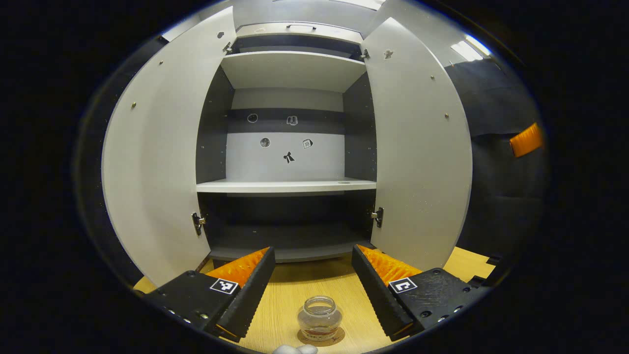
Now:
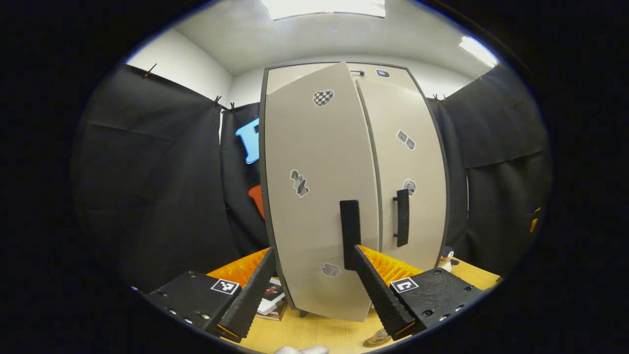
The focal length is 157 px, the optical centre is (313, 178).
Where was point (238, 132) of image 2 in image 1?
hidden
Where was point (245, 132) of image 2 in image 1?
hidden
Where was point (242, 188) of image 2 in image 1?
hidden
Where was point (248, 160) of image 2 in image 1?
hidden
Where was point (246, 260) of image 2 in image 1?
on the gripper
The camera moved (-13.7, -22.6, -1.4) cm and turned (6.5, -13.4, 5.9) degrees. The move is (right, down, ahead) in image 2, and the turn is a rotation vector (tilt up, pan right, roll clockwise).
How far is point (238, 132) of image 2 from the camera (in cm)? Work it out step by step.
Match in image 1: hidden, so can't triangulate
Estimated depth ≈ 95.0 cm
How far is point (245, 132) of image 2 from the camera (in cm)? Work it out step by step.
Match in image 1: hidden, so can't triangulate
Estimated depth ≈ 94.9 cm
